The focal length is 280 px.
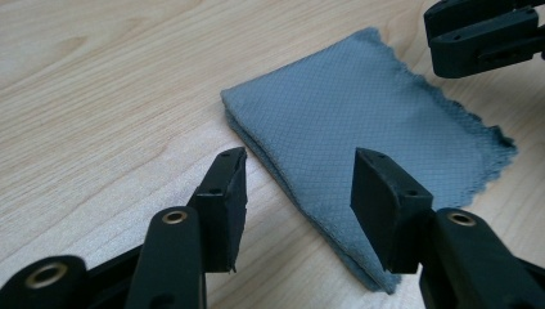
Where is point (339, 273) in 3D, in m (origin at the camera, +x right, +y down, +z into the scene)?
(0.029, 0.051, 0.120)

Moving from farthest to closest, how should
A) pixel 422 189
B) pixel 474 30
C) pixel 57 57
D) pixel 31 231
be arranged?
pixel 57 57, pixel 474 30, pixel 31 231, pixel 422 189

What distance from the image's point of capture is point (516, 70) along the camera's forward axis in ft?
0.68

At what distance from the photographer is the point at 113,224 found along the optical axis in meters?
0.12

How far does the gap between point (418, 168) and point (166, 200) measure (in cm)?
12.8

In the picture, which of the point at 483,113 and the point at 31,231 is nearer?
the point at 31,231

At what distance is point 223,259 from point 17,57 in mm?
171

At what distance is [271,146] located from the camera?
140mm

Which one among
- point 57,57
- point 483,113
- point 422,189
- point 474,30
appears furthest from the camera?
point 483,113

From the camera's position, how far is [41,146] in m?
0.13

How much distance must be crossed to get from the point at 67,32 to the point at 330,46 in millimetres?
163

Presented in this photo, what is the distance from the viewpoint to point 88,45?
0.538 ft

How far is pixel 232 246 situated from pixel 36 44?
174 millimetres

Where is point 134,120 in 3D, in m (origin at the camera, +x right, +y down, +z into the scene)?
(-0.071, -0.018, 0.143)

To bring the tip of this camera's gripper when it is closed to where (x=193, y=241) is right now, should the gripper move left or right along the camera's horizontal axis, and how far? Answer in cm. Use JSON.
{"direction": "left", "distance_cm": 2.7}

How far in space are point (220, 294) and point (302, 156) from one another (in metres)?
0.07

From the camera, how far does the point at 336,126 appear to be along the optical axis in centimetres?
15.5

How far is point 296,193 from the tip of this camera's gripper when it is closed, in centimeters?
2.0

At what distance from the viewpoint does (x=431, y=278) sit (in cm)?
6.6

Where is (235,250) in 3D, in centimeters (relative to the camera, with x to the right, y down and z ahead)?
(-1.1, 2.7, 8.0)

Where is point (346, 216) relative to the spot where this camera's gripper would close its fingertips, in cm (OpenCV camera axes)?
(2.4, 2.1, 1.5)

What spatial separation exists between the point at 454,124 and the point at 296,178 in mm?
108

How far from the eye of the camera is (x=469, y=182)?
148 mm

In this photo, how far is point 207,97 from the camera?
15.7 cm

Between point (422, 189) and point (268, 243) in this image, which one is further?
point (268, 243)

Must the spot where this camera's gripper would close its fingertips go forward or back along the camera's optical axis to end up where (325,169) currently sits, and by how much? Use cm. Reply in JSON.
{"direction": "forward", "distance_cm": 2.6}
